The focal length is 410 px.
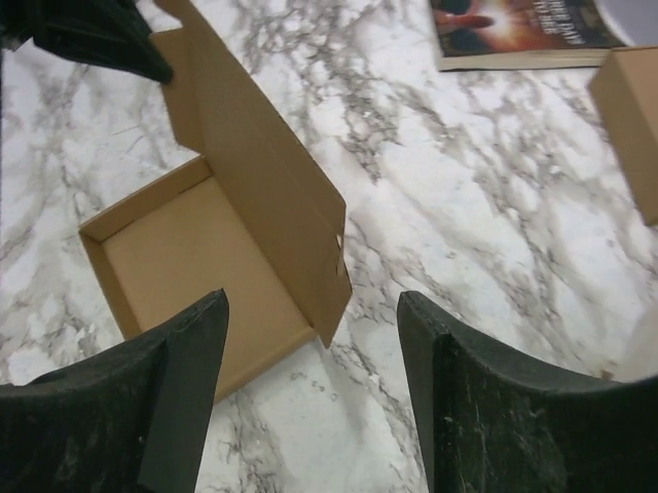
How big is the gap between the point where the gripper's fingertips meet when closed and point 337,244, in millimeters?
76

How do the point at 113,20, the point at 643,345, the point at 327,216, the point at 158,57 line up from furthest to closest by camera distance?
the point at 643,345 > the point at 158,57 > the point at 113,20 > the point at 327,216

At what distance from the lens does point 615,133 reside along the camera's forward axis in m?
0.417

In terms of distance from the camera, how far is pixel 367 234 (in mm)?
389

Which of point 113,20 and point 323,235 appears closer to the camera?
point 323,235

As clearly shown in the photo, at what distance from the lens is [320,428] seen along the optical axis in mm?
322

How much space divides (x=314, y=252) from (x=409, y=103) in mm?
273

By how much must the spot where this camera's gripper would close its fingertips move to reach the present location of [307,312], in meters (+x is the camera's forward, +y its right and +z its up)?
(0.189, -0.012, -0.035)

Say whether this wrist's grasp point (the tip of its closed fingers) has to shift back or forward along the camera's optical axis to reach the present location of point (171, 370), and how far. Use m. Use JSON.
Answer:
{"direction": "back", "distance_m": 0.056}

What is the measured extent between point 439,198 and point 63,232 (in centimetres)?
37.7

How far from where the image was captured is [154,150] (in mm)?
436

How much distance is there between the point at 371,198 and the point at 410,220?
4.4 centimetres

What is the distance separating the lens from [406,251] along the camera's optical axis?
1.251 ft

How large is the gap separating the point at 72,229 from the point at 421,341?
40.5cm

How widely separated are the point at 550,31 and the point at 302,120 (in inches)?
12.48

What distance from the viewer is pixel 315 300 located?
0.993 feet

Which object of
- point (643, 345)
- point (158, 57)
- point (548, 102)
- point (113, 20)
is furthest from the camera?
point (548, 102)

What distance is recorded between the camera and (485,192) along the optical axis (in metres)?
0.404

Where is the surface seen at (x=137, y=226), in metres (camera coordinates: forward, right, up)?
(0.396, -0.190, 0.022)

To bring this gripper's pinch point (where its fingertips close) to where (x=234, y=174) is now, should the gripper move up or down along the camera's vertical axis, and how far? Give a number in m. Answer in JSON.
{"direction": "up", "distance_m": 0.081}

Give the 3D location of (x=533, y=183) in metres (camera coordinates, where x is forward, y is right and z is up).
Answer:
(0.407, 0.205, 0.066)

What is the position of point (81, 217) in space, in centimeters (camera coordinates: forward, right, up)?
(40.6, -25.2, 3.2)

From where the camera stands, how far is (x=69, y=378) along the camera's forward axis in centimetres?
7.1

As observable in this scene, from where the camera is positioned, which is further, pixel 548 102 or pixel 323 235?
pixel 548 102

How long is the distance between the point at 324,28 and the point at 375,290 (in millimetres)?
347

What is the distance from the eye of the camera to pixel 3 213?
1.346ft

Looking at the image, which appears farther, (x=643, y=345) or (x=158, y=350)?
(x=643, y=345)
